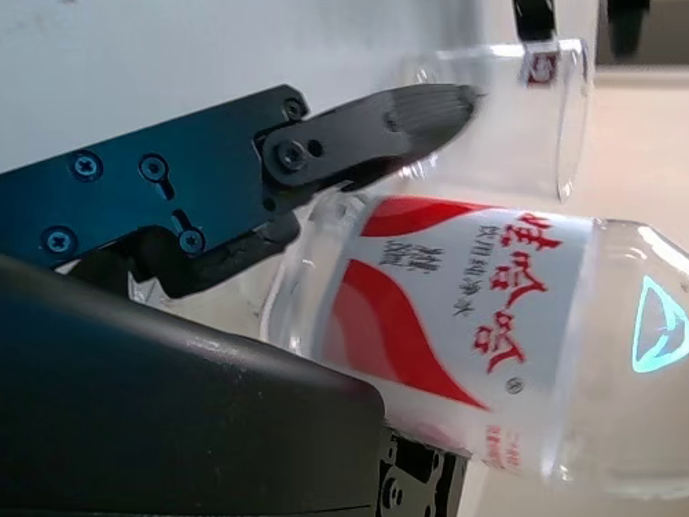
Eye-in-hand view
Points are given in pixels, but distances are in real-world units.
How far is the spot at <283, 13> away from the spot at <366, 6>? Roughly 5.0 cm
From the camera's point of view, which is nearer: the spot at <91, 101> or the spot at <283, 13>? The spot at <91, 101>
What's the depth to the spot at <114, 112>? Roughly 12.7 cm
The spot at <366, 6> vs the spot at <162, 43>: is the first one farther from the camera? Yes
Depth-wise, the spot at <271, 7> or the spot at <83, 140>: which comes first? The spot at <83, 140>
